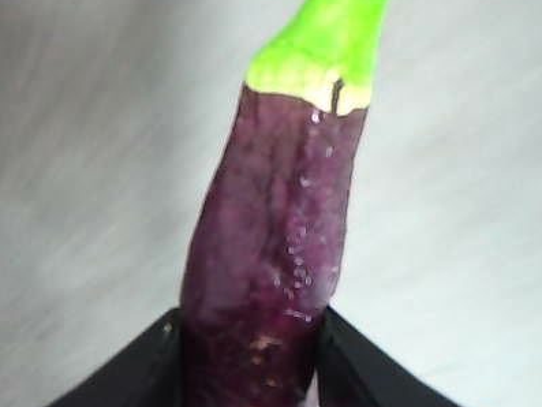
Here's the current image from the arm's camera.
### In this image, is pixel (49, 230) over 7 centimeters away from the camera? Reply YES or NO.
YES.

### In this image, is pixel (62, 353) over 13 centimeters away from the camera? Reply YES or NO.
YES.

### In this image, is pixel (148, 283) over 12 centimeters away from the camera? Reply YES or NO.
YES.

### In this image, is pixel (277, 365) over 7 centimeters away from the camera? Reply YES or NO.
YES.

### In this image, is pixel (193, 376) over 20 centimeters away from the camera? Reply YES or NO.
NO.

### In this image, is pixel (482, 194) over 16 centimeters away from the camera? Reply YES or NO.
YES.

